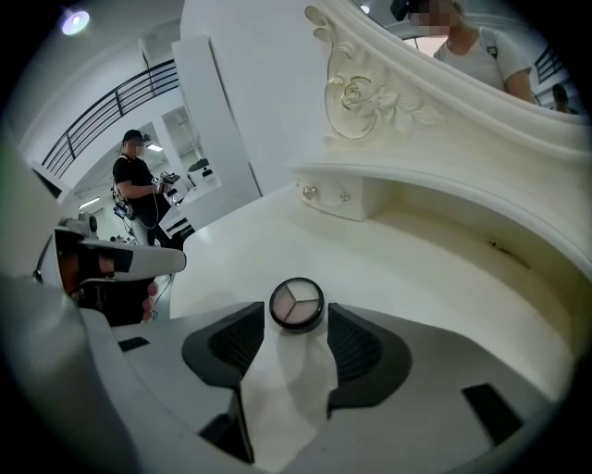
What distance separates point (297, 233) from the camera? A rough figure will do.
Somewhere near 22 centimetres.

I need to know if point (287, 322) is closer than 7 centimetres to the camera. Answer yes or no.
no

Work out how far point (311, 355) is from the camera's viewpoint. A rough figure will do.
I'd estimate 9 centimetres.

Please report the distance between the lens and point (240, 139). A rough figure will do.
It's about 84 centimetres away.

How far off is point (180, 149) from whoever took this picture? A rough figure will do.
Close to 257 centimetres.

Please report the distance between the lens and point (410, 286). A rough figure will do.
11 centimetres.

